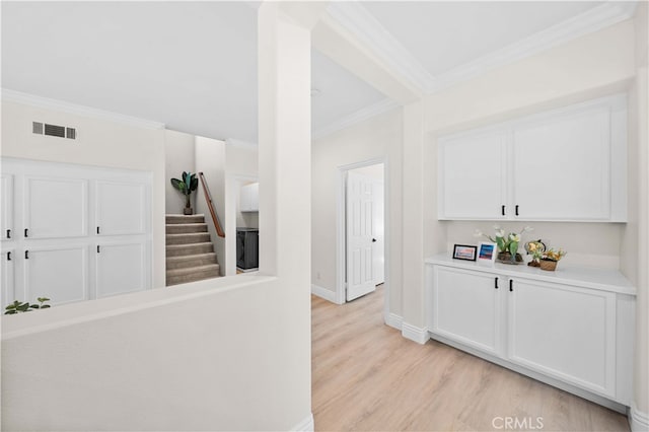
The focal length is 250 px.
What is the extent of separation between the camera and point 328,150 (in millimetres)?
3912

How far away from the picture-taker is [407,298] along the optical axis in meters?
2.74

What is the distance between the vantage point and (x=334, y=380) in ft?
6.62

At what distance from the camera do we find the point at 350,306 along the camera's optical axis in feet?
11.9

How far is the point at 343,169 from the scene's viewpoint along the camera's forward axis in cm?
370

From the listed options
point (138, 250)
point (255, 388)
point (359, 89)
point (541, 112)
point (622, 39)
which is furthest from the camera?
point (138, 250)

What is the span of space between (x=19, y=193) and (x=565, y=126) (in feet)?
17.9

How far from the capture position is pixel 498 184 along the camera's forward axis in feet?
7.63

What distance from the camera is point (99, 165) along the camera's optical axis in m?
3.31

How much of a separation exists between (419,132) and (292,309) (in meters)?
2.18

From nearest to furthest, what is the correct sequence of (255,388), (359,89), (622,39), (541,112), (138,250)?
(255,388) < (622,39) < (541,112) < (359,89) < (138,250)

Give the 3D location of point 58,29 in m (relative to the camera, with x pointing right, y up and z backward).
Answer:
(-1.93, 1.35, -1.84)

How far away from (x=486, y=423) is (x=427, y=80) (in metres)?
2.75

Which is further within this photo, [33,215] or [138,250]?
[138,250]

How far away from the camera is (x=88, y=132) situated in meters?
3.24

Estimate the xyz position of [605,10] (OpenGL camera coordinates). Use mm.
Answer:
(1807, 1319, -1627)

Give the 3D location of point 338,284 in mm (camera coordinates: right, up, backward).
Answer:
(200, -1000, -3703)

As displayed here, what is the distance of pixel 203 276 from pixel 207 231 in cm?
146

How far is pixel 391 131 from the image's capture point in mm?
3033

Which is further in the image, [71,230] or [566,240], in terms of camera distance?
[71,230]

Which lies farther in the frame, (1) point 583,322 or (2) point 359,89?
(2) point 359,89

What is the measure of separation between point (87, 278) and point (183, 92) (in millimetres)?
2693

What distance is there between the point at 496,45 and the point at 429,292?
7.32 feet
